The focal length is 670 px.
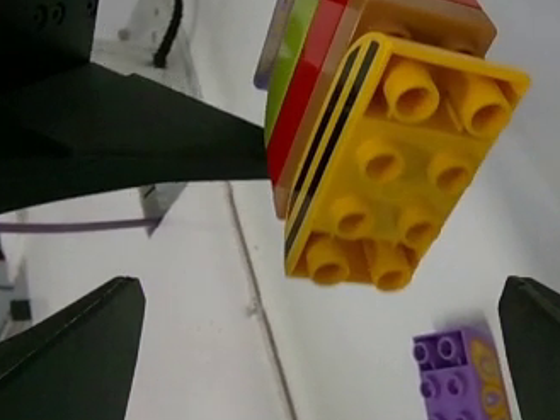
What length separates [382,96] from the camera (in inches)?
5.07

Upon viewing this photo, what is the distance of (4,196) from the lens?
0.540ft

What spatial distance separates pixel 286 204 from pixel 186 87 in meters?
0.39

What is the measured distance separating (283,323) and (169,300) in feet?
0.52

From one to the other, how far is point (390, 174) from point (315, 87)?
3.3 cm

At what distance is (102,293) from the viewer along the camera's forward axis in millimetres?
134

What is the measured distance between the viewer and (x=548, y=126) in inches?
10.38

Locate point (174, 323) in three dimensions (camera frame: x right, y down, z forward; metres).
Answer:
(-0.083, 0.091, 0.544)

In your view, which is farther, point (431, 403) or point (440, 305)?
point (440, 305)

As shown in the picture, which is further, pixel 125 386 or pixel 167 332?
pixel 167 332

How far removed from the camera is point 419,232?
0.15m

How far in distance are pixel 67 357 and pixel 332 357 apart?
28.3cm

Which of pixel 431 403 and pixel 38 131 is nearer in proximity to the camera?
pixel 38 131

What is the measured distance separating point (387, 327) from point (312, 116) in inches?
8.25

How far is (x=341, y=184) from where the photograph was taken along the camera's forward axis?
0.14m

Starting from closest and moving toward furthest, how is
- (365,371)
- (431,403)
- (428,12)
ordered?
(428,12), (431,403), (365,371)

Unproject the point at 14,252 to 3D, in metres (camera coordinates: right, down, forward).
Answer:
(-0.377, 0.060, 0.987)

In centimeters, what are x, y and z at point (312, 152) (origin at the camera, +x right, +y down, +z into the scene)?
(0.7, -1.3, 15.1)

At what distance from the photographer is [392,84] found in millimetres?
122

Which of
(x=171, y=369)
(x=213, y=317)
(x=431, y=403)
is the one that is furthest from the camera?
(x=171, y=369)

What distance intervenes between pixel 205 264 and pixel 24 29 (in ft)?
1.09

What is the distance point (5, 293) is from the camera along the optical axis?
153.2cm

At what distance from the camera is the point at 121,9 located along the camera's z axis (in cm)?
62.8
